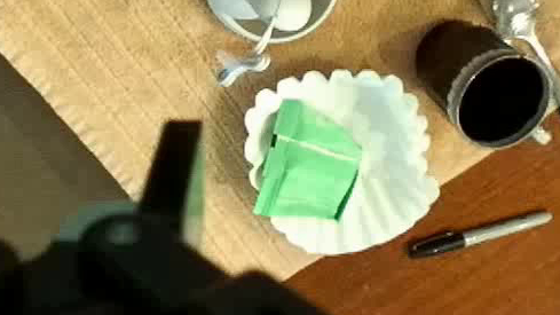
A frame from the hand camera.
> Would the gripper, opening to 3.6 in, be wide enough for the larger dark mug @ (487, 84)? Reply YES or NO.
YES
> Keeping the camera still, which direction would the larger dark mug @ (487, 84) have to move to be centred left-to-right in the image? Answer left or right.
left
